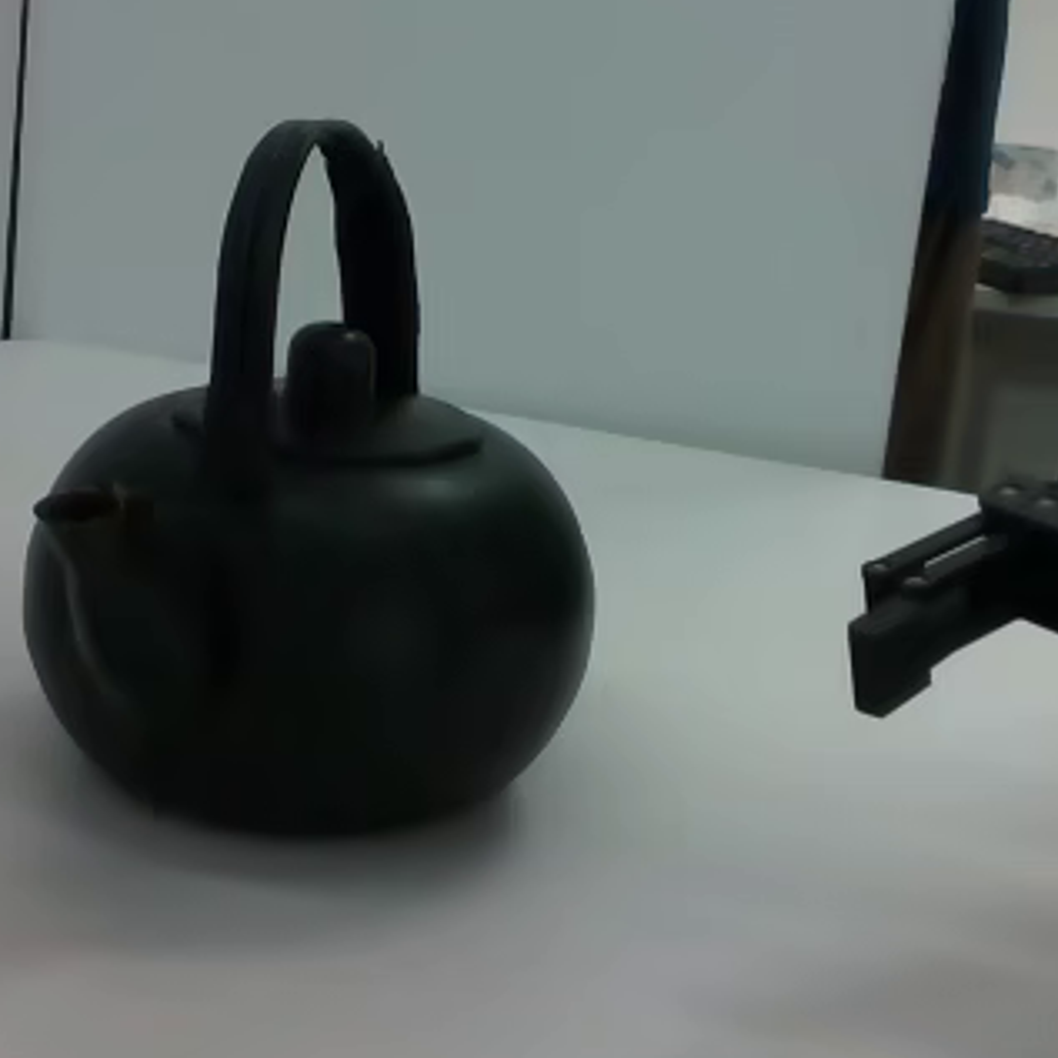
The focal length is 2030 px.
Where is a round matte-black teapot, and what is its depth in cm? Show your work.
Location: (312, 585)
Edge pixels: (30, 650), (469, 417)
Apparent size = √((469 − 30)² + (650 − 417)²) = 497 px
Actual size ≈ 11.4 cm
Distance from the camera = focal length × actual size ÷ apparent size = 2030 × 11.4 ÷ 497 = 46.6 cm
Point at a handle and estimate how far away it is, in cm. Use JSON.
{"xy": [378, 268], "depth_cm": 49.7}
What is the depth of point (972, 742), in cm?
54.9
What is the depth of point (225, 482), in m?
0.43
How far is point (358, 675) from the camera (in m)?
0.43
